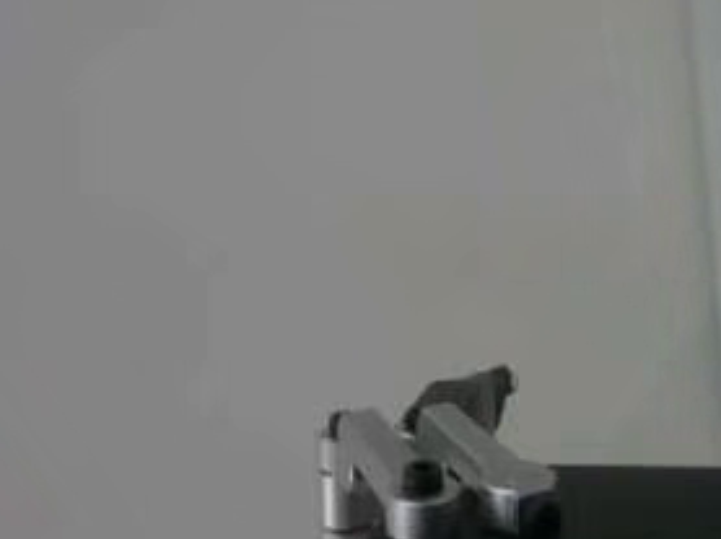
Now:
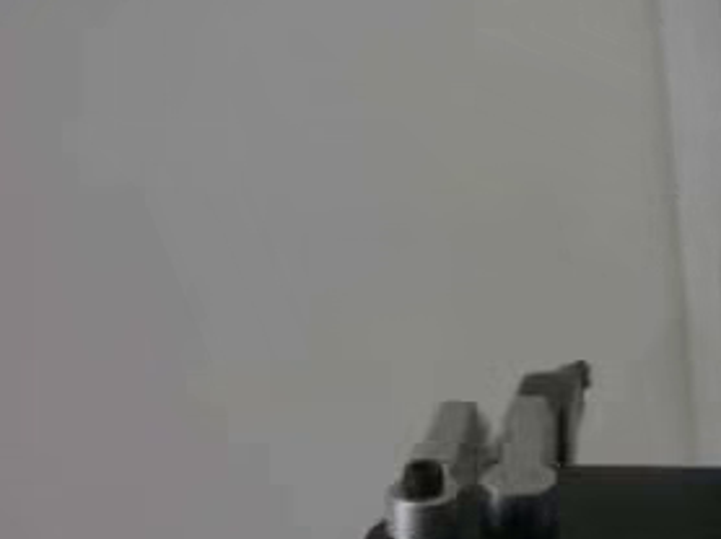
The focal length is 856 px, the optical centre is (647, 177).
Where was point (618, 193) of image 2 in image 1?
[659, 209]
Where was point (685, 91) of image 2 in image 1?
[719, 123]
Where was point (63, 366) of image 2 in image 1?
[189, 356]
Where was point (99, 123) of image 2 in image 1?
[220, 149]
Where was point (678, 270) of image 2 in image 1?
[711, 277]
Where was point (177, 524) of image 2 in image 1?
[283, 492]
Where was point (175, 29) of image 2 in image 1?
[283, 70]
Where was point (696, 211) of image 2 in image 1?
out of view
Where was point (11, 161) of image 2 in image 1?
[148, 182]
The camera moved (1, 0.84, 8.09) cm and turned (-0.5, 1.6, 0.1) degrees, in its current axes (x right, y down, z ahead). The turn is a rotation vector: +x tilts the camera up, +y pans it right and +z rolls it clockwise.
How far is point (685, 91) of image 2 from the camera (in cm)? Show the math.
In image 1: (719, 123)
Lens distortion: small
With the camera's turn undone = (719, 123) rotated by (0.5, -1.6, -0.1) degrees = (695, 116)
Disparity in y = 116 - 91 = 25 px
Pixels from centre = 116 - 177 = -61 px
Depth = (focal length · move down - pixels from centre · move ahead) / disparity = (856 · 0.84 - (-61) · 8.09) / 25 = (719.04 - (-493.49)) / 25 = 1212.53 / 25 = 48.5 cm
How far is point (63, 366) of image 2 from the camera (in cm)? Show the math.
In image 1: (189, 356)
Lens distortion: too large to triangulate
Depth by eye ≈ 48.6 cm
